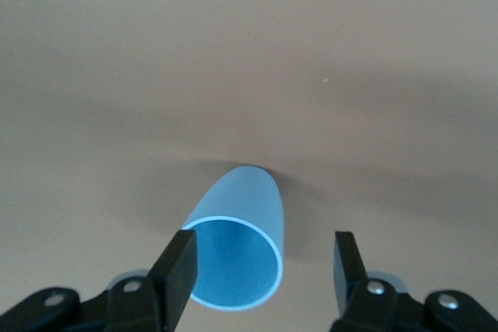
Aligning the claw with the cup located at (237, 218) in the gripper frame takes 2.4 cm left and 2.1 cm down.
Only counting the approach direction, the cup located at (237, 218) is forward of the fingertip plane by 8.7 cm.
